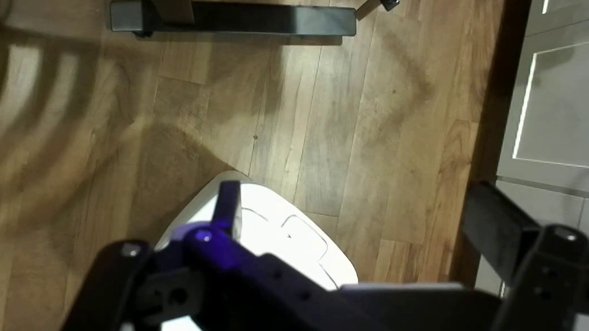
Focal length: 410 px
Prompt: If I'm looking through this camera, how far away is the surface at x=74, y=39 in metres? Round it.
Response: It's roughly 1.2 m from the lens.

Prompt: Depth of the surface at x=392, y=191 from the viewer in metres? Round it.
Response: Around 1.3 m.

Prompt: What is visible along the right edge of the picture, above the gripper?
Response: It appears to be the front of a cabinet with recessed panels.

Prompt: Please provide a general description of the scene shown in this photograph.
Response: The camera looks down at an indoor floor with a wood-plank appearance, with dark parts of a gripper in the foreground. A rounded white object lies partly behind the gripper, and panelled cabinetry stands along the right side. A dark bar-shaped object extends across the upper left, and shadows fall over the floor.

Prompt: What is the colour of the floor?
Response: Brown wood tones.

Prompt: Depth reading at the point at x=287, y=238 in metres? Round it.
Response: Roughly 0.7 m.

